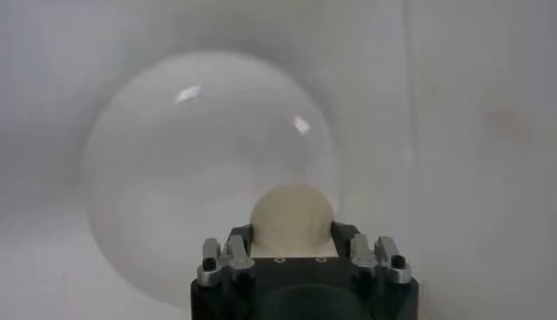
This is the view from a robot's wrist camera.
Of the plate seen at (175, 175) and the spot at pixel (348, 178), nearest the camera position is the plate seen at (175, 175).
For the spot at pixel (70, 112) versus the spot at pixel (539, 35), the deeper object is the spot at pixel (539, 35).
Measured from the camera, the spot at pixel (211, 38) is thirty-eight centimetres away.
The distance from the camera to the spot at pixel (202, 160) is thirty-eight centimetres.
In camera coordinates, the spot at pixel (505, 91) has a depth of forty-one centimetres.
